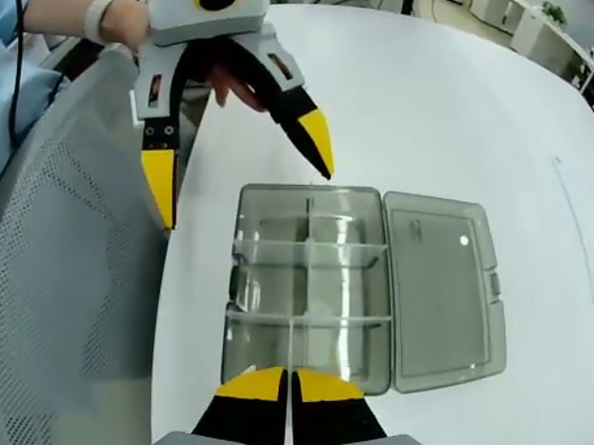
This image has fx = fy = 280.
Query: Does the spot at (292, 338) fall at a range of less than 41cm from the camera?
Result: yep
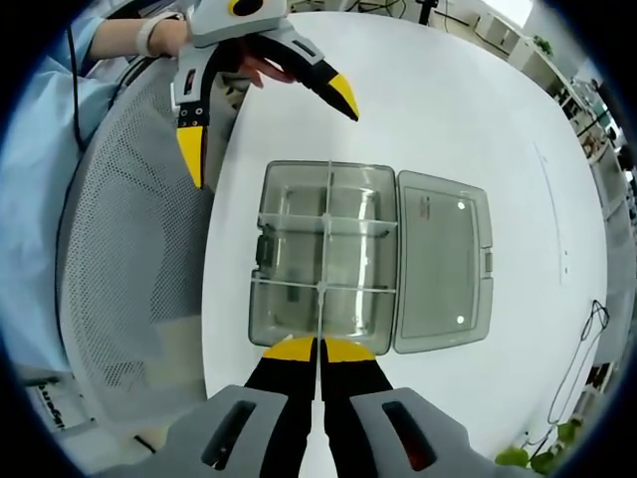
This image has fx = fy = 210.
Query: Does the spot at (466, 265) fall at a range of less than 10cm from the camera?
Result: nope
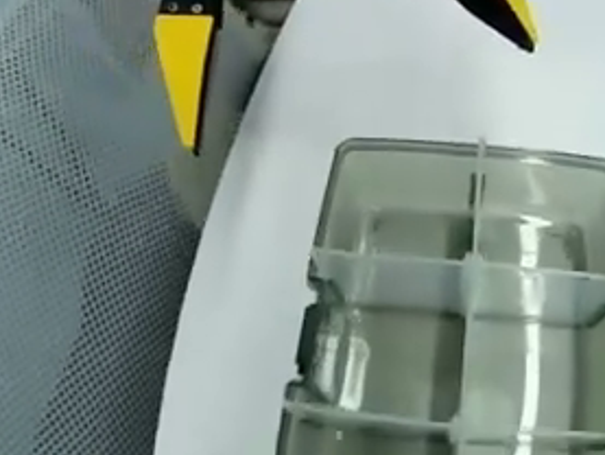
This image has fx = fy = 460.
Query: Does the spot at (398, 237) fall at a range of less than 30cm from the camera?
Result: yep
